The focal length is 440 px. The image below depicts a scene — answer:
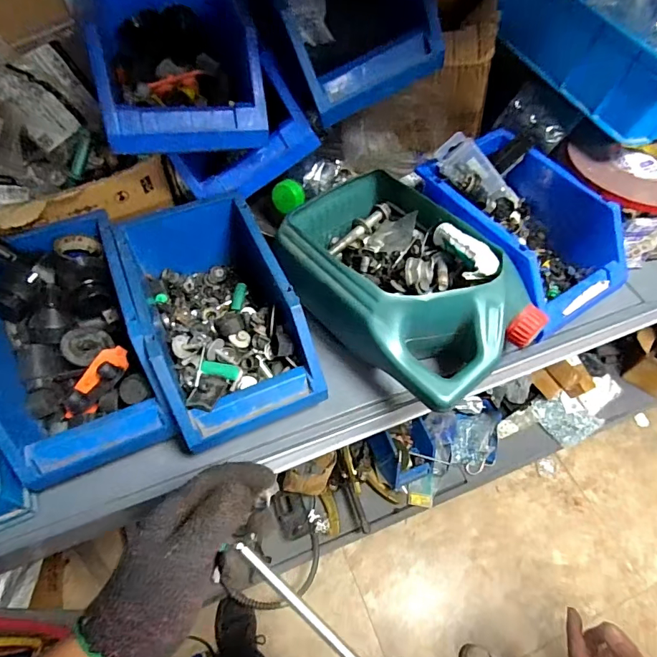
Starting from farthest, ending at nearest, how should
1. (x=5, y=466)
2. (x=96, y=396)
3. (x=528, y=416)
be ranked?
(x=528, y=416) → (x=96, y=396) → (x=5, y=466)

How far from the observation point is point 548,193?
618mm

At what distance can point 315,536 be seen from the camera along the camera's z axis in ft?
3.910

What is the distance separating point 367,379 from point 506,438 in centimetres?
105.9

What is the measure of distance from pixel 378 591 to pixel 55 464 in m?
1.109

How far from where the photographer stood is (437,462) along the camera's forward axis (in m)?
1.304

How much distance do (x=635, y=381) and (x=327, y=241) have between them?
1.387 m

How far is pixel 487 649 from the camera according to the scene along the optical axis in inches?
44.67

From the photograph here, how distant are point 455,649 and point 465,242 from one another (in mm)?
1198

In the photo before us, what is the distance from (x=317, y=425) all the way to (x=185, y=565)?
0.235 metres

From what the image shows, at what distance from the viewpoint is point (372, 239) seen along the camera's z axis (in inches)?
22.56

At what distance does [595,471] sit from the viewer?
1429 millimetres

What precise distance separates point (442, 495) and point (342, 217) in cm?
101.7

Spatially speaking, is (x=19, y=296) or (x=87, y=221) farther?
(x=87, y=221)

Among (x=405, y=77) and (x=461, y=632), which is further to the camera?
(x=461, y=632)

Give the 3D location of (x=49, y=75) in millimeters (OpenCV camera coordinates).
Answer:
(-318, -288, 524)

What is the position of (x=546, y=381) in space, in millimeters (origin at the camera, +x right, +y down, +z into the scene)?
(693, 170, 1383)

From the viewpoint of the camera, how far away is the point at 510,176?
64.9cm

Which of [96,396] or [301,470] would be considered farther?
[301,470]

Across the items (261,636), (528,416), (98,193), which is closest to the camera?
(98,193)

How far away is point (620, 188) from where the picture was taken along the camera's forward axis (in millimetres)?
558

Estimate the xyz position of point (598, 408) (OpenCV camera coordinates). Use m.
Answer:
(0.874, 0.261, 1.400)

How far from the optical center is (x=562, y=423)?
138.2 centimetres
